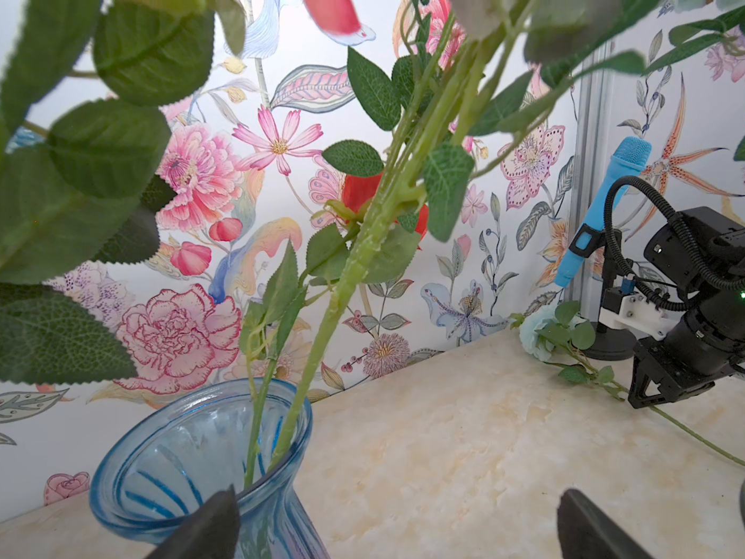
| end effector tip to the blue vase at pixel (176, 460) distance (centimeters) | 16.3 |
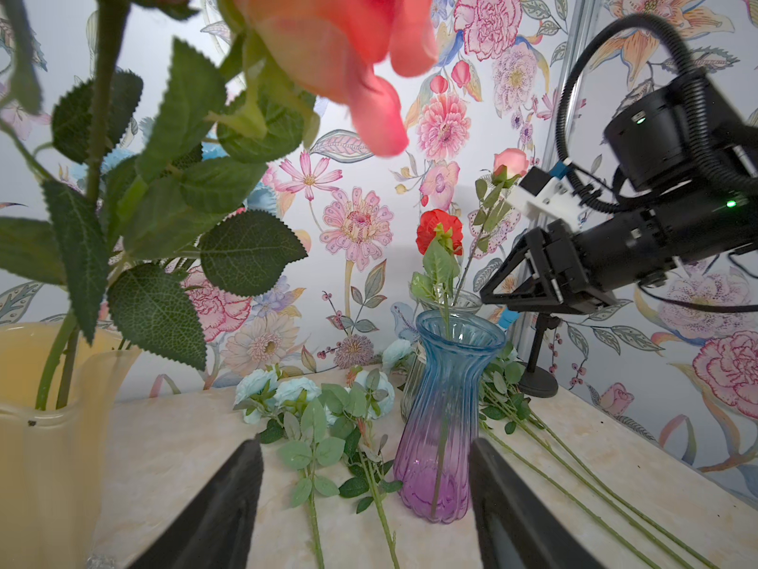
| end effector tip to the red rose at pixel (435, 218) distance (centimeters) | 43.5 |
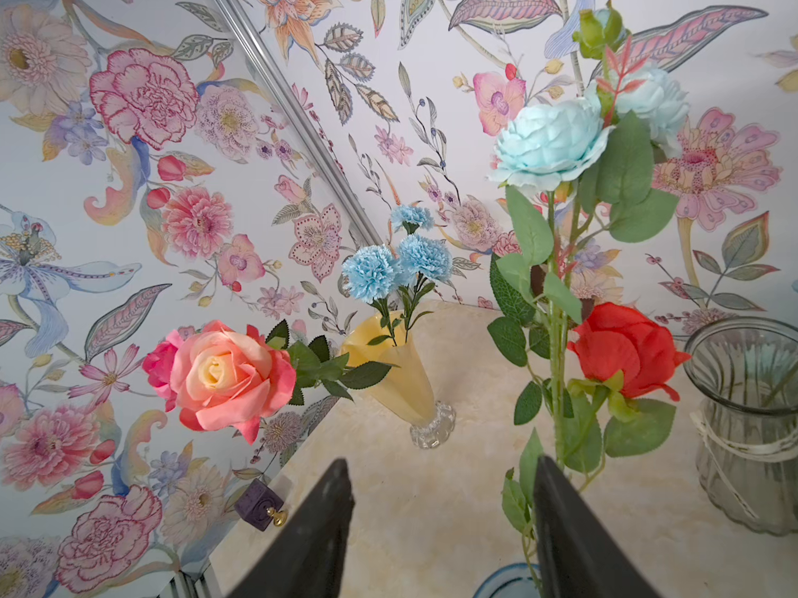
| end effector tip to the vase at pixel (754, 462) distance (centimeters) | 38.5 |
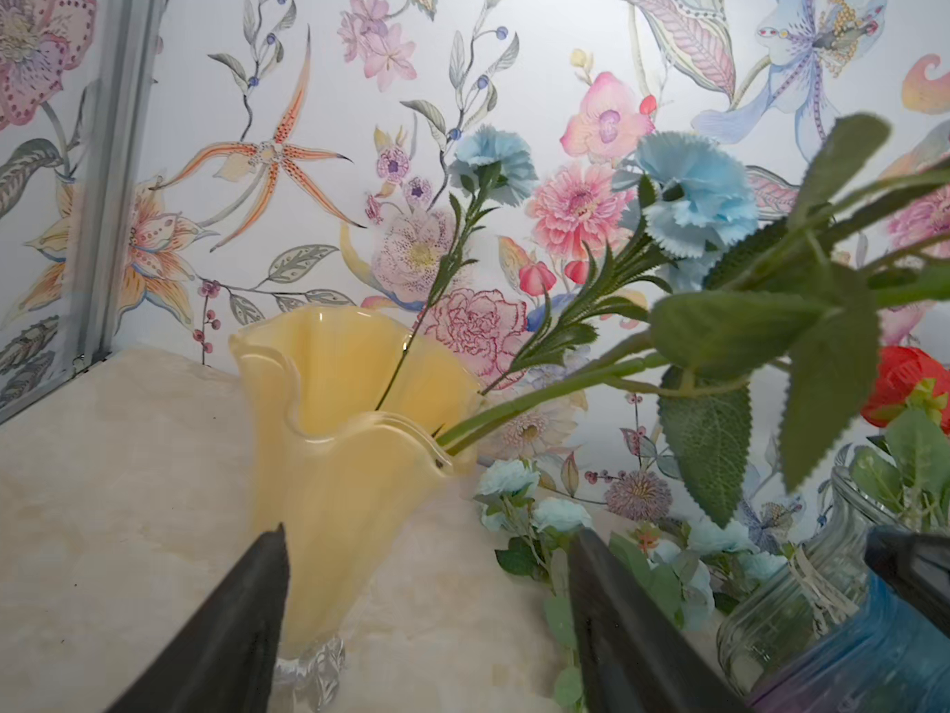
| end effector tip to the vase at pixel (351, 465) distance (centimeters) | 12.8 |
